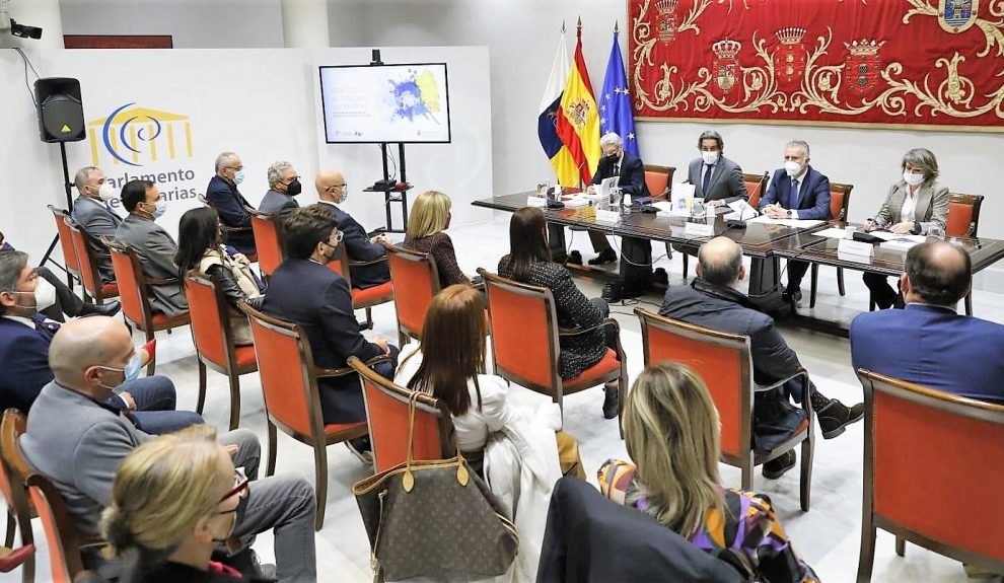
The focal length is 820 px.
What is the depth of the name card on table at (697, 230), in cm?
491.0
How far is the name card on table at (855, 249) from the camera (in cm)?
427.3
